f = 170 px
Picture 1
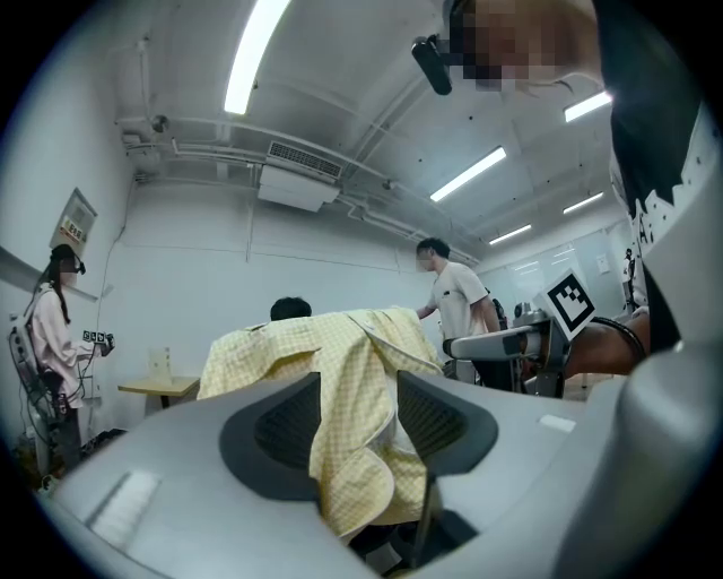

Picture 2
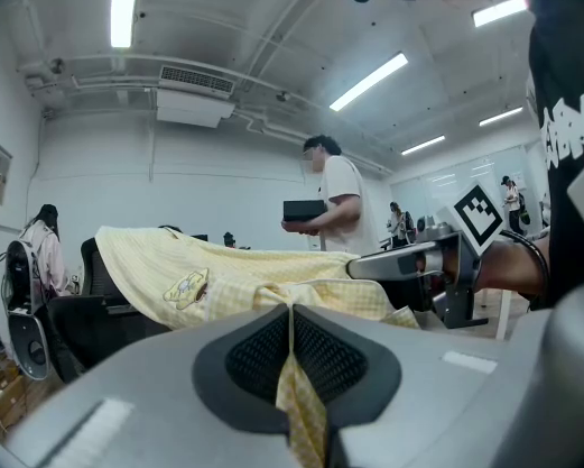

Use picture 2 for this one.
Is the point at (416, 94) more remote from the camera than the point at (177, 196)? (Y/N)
Y
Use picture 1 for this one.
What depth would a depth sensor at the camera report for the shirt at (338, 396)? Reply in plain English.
About 0.14 m from the camera.
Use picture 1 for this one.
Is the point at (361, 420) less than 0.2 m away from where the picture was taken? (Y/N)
Y
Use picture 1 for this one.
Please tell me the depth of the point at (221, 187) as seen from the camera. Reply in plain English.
About 1.73 m from the camera.
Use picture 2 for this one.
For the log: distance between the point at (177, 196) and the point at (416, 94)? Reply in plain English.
Estimated: 4.94 m.
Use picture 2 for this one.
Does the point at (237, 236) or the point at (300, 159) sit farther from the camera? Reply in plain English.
The point at (300, 159), it's more distant.
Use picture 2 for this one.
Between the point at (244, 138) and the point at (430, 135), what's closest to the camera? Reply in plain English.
It's the point at (244, 138).
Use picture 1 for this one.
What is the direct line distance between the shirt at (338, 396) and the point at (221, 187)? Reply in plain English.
2.88 m
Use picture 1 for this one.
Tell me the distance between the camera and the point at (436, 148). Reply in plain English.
Depth: 2.08 m.
